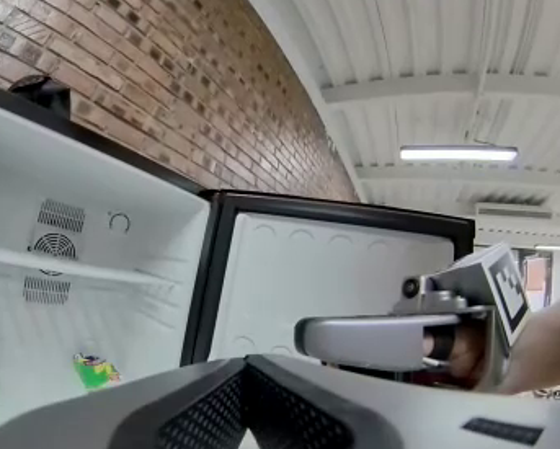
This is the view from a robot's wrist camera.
Q1. The spot at (x=361, y=95) is less than 1 m from camera, true? (Y/N)
A1. N

Q2. Work out how far the green packet at (x=92, y=368) is from the camera's viewpoint. [m] Number only.
A2. 0.344

Q3. Could you figure out which of the small fridge at (x=53, y=283) and the spot at (x=103, y=320) is farther away?
A3. spot at (x=103, y=320)

Q4. How far back from the lens is the spot at (x=159, y=410)? [m] Number only.
A4. 0.055

Q5. Distance from camera to the spot at (x=175, y=188): does it exceed 0.89 m? (Y/N)
A5. N

